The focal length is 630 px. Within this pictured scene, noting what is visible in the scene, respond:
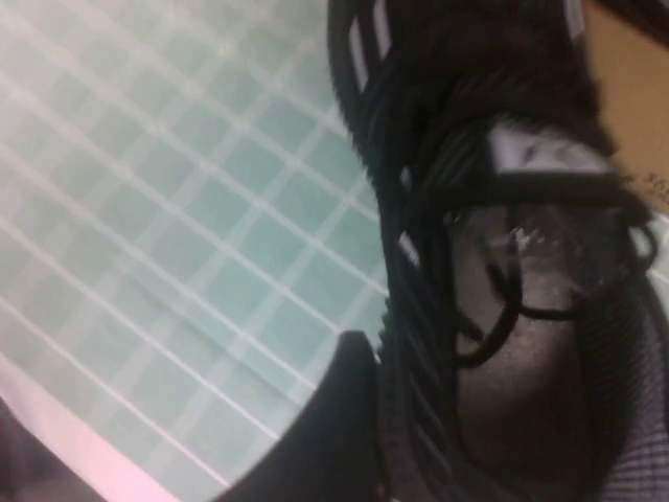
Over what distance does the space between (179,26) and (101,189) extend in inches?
5.81

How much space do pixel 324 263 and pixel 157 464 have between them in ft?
0.55

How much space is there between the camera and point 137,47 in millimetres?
500

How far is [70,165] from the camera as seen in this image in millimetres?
469

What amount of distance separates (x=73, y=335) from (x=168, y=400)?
3.11 inches

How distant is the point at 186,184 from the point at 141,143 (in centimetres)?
5.0

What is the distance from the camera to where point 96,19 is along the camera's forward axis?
1.670 ft

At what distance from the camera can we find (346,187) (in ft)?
1.50

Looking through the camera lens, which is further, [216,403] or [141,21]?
[141,21]

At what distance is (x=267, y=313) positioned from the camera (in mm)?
426

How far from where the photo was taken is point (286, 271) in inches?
17.09

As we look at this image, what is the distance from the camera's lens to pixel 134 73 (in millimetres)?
494

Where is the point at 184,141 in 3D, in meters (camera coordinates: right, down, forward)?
(-0.110, -0.092, 0.475)

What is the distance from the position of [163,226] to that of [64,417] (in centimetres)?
14.1

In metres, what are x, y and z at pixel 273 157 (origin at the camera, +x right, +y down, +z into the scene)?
(-0.043, -0.079, 0.468)

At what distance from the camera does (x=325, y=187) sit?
0.46 meters

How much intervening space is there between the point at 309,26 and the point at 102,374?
0.30 m

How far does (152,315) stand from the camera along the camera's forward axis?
16.83 inches

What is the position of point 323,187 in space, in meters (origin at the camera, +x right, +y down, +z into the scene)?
(-0.006, -0.056, 0.458)
